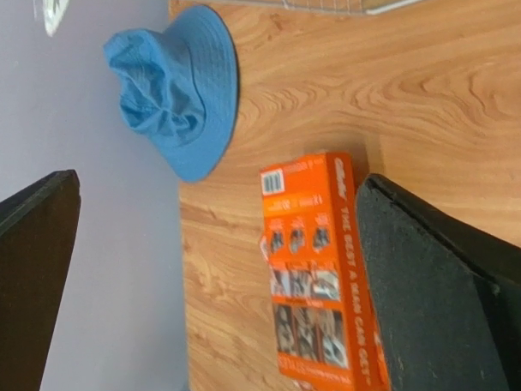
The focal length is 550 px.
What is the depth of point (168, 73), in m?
0.64
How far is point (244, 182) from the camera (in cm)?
62.5
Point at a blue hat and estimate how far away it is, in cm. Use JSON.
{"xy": [175, 65], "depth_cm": 64.0}
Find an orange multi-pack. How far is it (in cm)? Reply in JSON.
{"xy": [323, 318], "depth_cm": 41.1}
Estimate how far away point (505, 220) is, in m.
0.33
